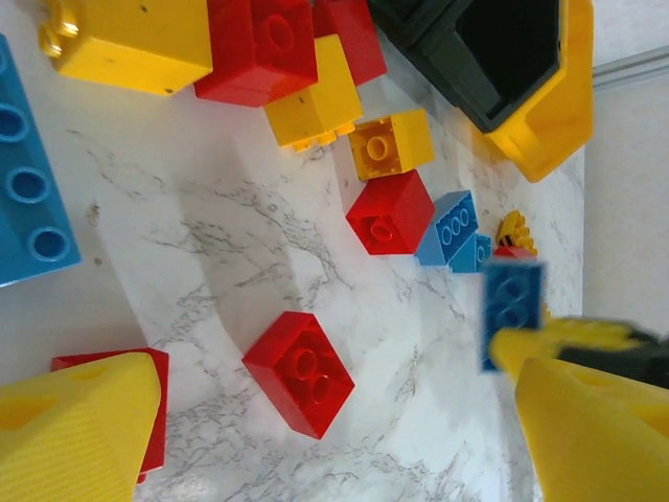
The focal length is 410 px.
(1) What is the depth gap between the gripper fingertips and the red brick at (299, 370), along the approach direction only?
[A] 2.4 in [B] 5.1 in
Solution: [A]
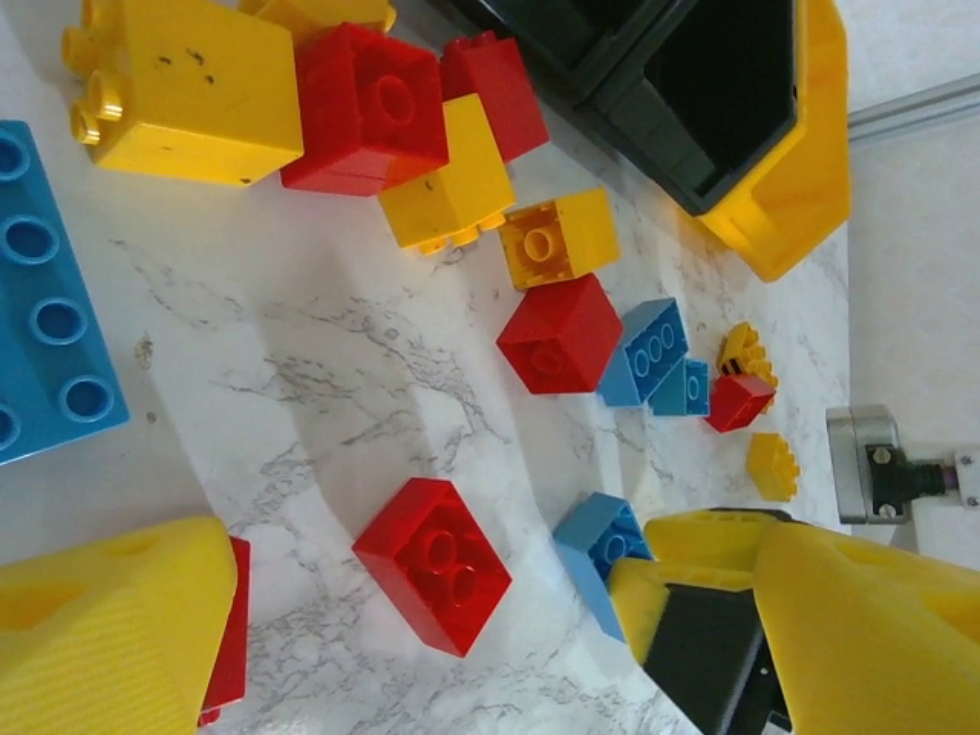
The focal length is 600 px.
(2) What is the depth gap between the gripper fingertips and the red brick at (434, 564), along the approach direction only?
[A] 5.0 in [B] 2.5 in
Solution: [B]
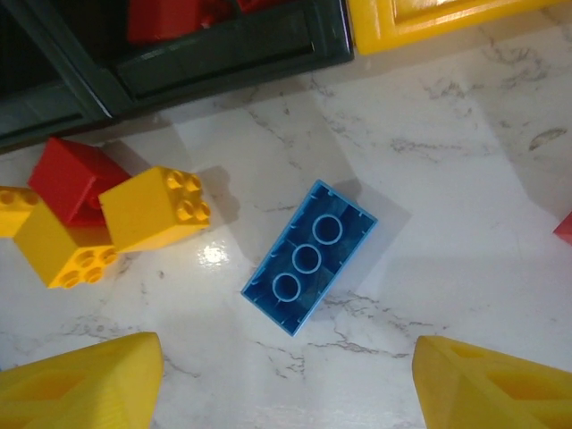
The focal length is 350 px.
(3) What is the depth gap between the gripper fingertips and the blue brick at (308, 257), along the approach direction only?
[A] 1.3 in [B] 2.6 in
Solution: [B]
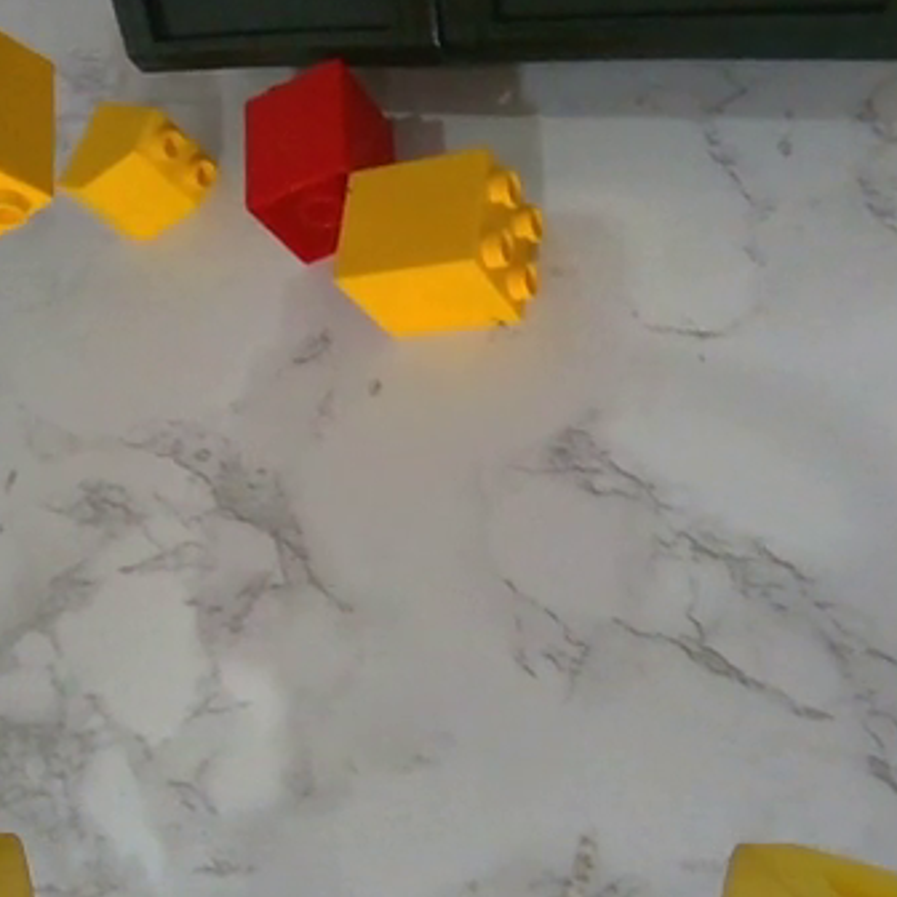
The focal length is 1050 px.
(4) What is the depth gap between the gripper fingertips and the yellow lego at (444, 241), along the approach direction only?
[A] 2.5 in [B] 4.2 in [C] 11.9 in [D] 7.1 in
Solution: [D]
